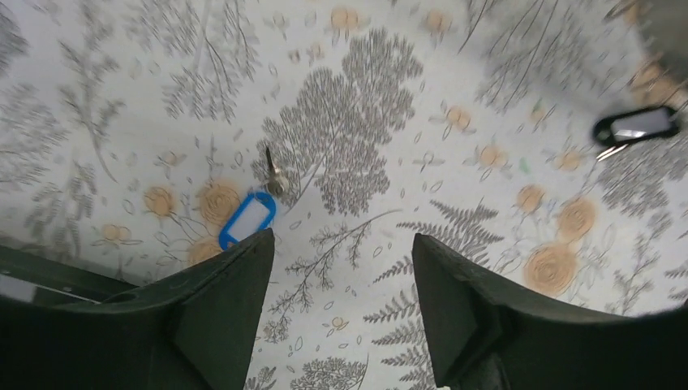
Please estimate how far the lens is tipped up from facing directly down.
Roughly 9°.

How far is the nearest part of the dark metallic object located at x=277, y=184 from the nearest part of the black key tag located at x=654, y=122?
Roughly 21 cm.

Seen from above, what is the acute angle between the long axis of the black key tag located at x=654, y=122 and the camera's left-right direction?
Roughly 10°.

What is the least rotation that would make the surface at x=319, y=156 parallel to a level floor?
Roughly 0°.

